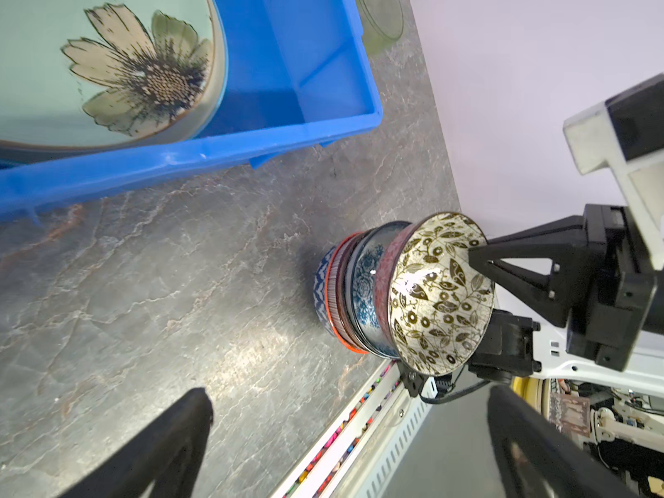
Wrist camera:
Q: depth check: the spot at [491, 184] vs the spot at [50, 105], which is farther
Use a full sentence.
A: In this photo, of the spot at [491, 184] and the spot at [50, 105], the more distant one is the spot at [491, 184].
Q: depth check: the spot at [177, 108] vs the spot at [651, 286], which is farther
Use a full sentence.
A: In this photo, of the spot at [177, 108] and the spot at [651, 286], the more distant one is the spot at [177, 108].
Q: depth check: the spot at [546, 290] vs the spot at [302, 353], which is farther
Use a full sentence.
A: In this photo, of the spot at [546, 290] and the spot at [302, 353], the more distant one is the spot at [302, 353].
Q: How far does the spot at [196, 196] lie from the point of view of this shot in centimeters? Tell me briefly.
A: The spot at [196, 196] is at a depth of 24.4 cm.
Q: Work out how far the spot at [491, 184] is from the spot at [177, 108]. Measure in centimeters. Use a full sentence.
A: Between the spot at [491, 184] and the spot at [177, 108], the distance is 57.6 cm.
